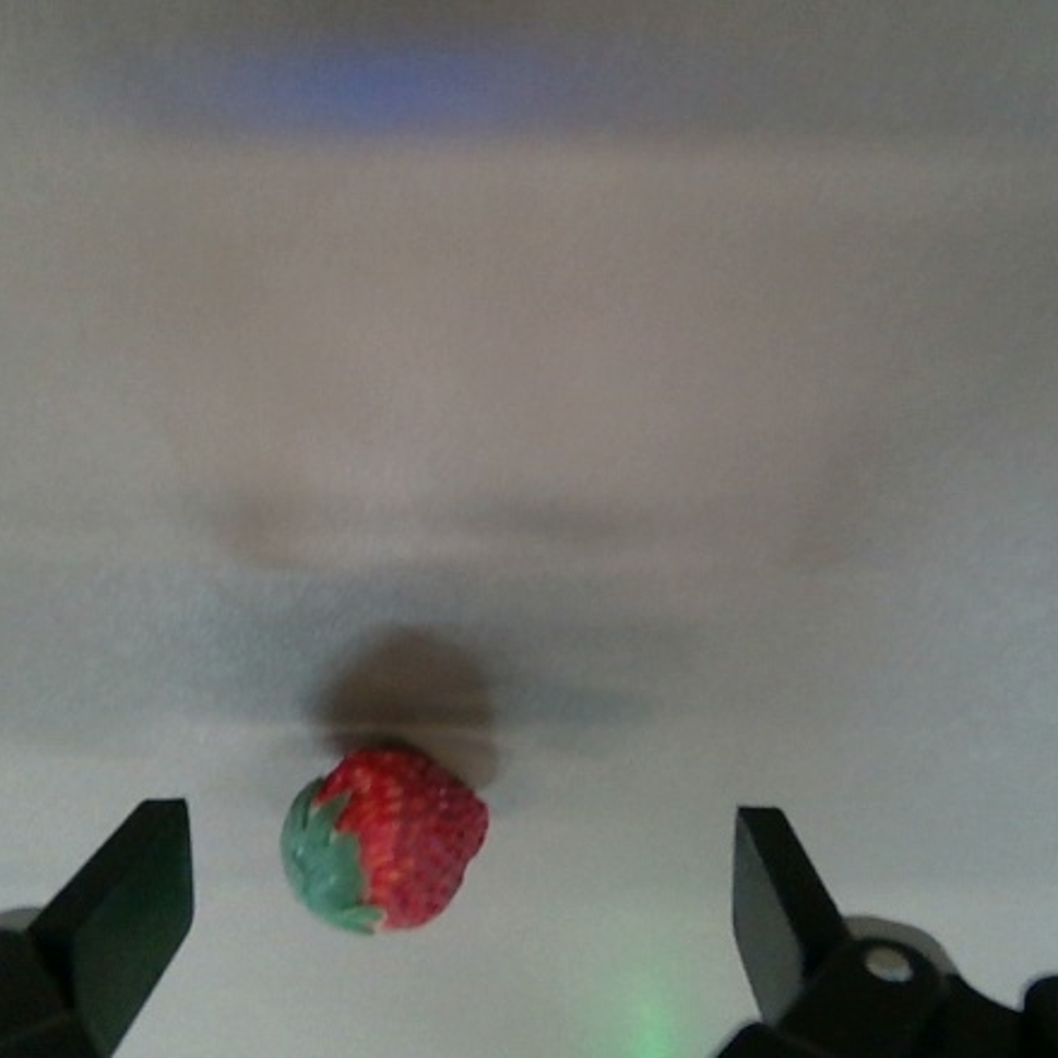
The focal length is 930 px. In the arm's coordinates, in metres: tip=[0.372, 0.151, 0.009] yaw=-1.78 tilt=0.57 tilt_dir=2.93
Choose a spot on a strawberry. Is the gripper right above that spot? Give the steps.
Strawberry: pixel (378, 835)
Going straight down, the gripper lands at: (474, 741)
Error right in the picture ≈ -0.016 m
Error up in the picture ≈ 0.001 m
Picture right, in the arm's axes = (cos(yaw), sin(yaw)) = (cos(-1.78), sin(-1.78)) = (-0.208, -0.978)
Picture up, in the arm's axes = (-sin(yaw), cos(yaw)) = (0.978, -0.208)
Move = error right × picture right + error up × picture up = -0.016 × (-0.208, -0.978) + 0.001 × (0.978, -0.208) = (0.004, 0.015) m
Target = tip + move = (0.372, 0.151) + (0.004, 0.015) = (0.376, 0.166) m
Distance to move = √(0.004² + 0.015²) = 0.016 m
Lined up (within 0.02 m)? 0.016 < 0.02, so yes
